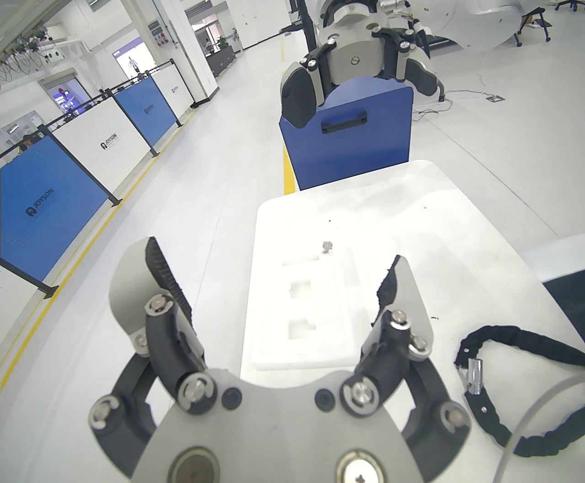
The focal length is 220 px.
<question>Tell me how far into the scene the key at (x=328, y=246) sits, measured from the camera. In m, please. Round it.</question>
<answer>0.55 m</answer>
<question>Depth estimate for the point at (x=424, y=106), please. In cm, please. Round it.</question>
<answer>215 cm</answer>
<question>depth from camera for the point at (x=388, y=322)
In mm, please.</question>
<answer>80 mm</answer>
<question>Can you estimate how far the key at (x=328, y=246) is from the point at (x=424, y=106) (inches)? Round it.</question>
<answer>101 in</answer>
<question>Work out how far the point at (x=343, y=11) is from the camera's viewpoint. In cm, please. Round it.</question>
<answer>21 cm</answer>
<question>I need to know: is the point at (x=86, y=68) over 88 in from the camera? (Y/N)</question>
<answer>Y</answer>
